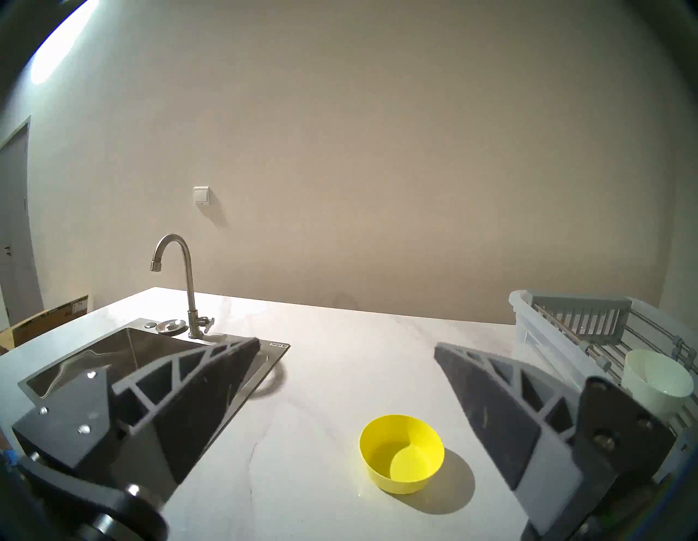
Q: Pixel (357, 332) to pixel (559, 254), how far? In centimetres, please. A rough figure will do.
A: About 91 centimetres.
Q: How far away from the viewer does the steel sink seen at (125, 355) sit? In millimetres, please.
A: Its depth is about 587 millimetres.
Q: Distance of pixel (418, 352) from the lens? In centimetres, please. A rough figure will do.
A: 67 centimetres, roughly.
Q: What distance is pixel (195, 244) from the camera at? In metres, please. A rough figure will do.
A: Roughly 1.24 metres from the viewpoint.
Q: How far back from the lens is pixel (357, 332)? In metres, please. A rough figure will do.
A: Estimated at 0.76 metres.
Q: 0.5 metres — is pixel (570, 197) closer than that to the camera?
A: No.
